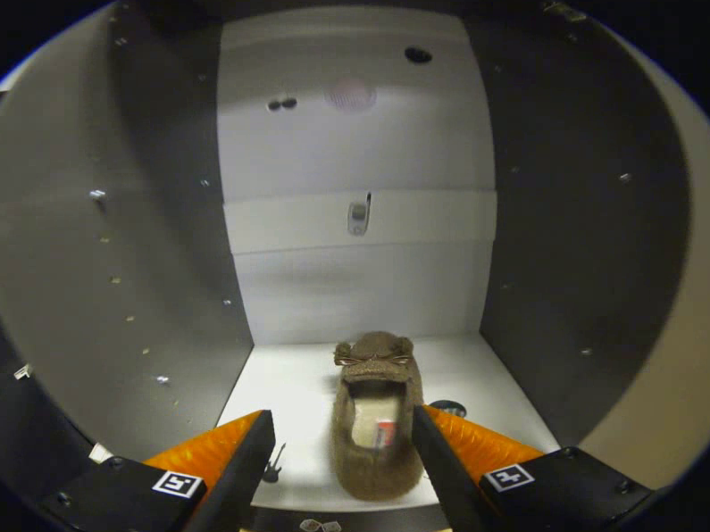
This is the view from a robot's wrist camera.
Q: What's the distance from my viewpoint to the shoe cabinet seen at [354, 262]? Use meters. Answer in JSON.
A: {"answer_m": 0.366}
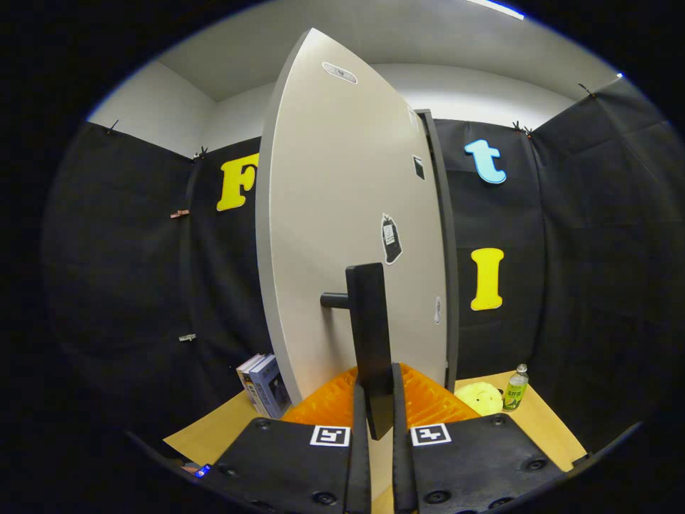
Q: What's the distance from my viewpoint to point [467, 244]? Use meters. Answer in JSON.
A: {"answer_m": 0.868}
